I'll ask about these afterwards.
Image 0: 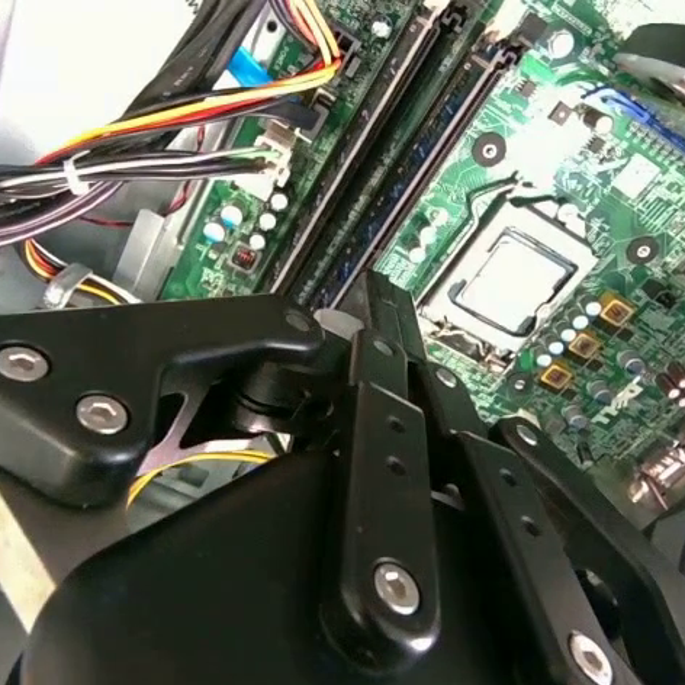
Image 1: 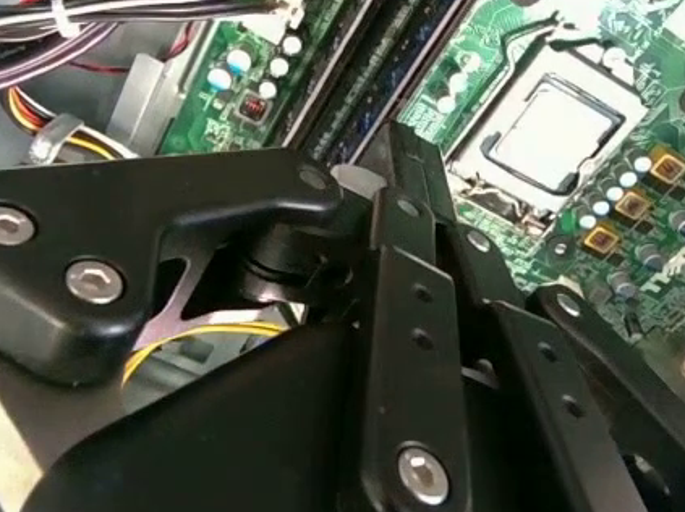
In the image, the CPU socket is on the right.
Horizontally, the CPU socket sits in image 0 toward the right.
